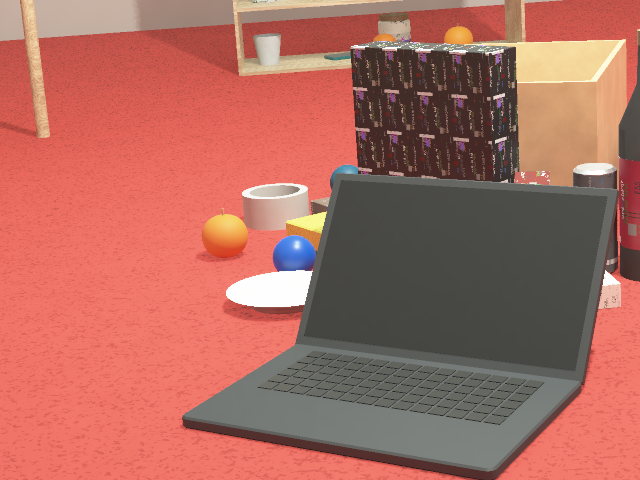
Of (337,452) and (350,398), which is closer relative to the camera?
(337,452)

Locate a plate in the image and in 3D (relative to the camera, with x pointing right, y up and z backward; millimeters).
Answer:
(273,292), at (-58, -66, -1715)

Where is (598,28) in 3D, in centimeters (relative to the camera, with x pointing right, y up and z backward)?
(82.0, 62.3, -403.5)

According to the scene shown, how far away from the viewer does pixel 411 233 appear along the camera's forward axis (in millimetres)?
1479

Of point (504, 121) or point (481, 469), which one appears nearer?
point (481, 469)

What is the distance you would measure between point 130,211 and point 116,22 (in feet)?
9.060

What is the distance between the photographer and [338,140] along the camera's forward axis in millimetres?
2659

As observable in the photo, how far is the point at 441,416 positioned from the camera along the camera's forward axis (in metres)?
1.277

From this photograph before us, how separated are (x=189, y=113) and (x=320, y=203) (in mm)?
1105

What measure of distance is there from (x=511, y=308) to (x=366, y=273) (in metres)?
0.175

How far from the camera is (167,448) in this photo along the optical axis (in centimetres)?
127.9

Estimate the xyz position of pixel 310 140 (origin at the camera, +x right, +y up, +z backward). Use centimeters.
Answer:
(-1.9, 19.4, -267.8)

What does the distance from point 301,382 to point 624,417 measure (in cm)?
32.2

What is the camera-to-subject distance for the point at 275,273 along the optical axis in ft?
5.725

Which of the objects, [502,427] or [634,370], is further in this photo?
[634,370]

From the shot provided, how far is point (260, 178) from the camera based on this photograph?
237.7 centimetres

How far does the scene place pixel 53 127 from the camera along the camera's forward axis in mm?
3026

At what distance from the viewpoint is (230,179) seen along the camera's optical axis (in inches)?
93.94
